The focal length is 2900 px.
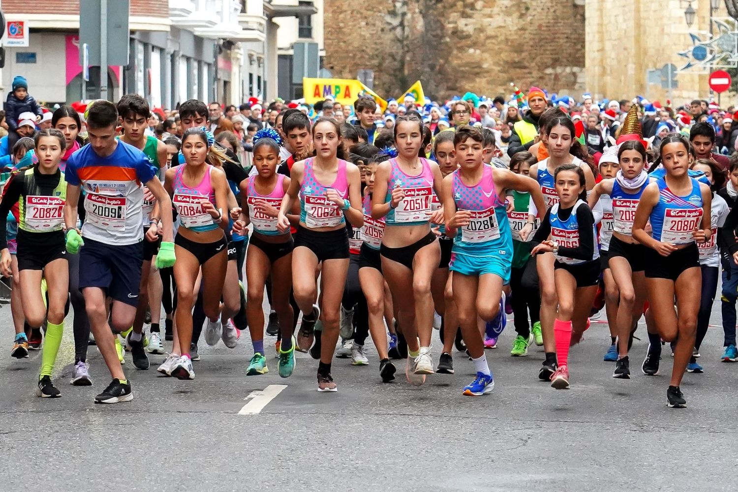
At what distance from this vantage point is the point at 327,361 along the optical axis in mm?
18047

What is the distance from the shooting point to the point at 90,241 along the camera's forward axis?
1755 cm

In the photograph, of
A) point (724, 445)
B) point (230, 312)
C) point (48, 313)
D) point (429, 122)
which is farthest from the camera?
point (429, 122)

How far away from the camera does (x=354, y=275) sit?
20750 mm

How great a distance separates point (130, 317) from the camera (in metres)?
17.7

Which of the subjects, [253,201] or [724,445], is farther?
[253,201]

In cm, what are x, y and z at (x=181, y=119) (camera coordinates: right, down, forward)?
(-145, -98, 2239)

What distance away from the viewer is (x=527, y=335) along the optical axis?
72.2 ft

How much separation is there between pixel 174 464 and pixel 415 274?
4.75m

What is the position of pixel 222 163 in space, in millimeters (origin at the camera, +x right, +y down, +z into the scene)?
(-1032, -583, 20391)

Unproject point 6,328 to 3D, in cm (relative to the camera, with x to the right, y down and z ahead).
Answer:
(-313, 71, 2502)

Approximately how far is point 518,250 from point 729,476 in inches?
344

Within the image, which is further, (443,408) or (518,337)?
(518,337)

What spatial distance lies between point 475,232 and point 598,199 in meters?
2.28

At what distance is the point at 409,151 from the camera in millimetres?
18406

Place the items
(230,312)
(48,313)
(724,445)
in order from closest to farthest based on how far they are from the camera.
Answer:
(724,445), (48,313), (230,312)

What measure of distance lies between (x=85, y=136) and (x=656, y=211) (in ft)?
19.4

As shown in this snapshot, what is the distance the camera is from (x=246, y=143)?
42.8 m

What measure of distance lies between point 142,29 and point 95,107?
171ft

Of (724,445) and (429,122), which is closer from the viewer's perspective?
(724,445)

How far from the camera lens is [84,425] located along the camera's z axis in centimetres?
1566

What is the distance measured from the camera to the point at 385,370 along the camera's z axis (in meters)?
18.8

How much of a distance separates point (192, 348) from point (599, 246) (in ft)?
10.0
